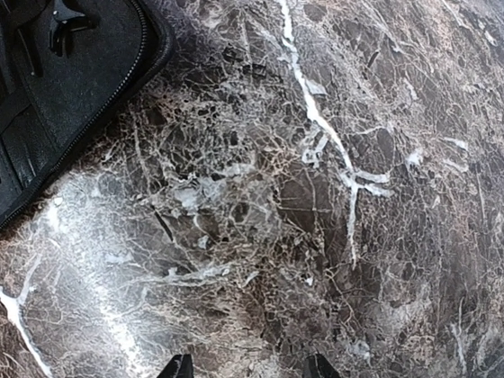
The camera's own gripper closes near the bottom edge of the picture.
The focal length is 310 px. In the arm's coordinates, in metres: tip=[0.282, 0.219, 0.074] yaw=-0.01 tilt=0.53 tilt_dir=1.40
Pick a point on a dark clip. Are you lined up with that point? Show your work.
Dark clip: at (68, 21)
Going straight down, the gripper lands at: (237, 320)
Error right in the image ~ -0.091 m
Error up in the image ~ 0.153 m
Image right, in the arm's axes = (cos(yaw), sin(yaw)) = (cos(-0.01), sin(-0.01)) = (1.000, -0.010)
Image up, in the arm's axes = (-sin(yaw), cos(yaw)) = (0.010, 1.000)
Move = error right * image right + error up * image up = -0.091 * (1.000, -0.010) + 0.153 * (0.010, 1.000) = (-0.089, 0.154) m
New position = tip + move = (0.282, 0.219) + (-0.089, 0.154) = (0.193, 0.373) m
Distance to move = sqrt((-0.089)**2 + 0.154**2) = 0.178 m
Lined up (within 0.02 m)? 0.178 >= 0.02, so no
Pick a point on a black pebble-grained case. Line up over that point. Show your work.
Black pebble-grained case: at (56, 63)
Going straight down, the gripper lands at: (237, 320)
Error right in the image ~ -0.103 m
Error up in the image ~ 0.139 m
Image right, in the arm's axes = (cos(yaw), sin(yaw)) = (cos(-0.01), sin(-0.01)) = (1.000, -0.010)
Image up, in the arm's axes = (-sin(yaw), cos(yaw)) = (0.010, 1.000)
Move = error right * image right + error up * image up = -0.103 * (1.000, -0.010) + 0.139 * (0.010, 1.000) = (-0.102, 0.140) m
New position = tip + move = (0.282, 0.219) + (-0.102, 0.140) = (0.180, 0.359) m
Distance to move = sqrt((-0.102)**2 + 0.140**2) = 0.173 m
Lined up already (within 0.02 m)? 0.173 >= 0.02, so no
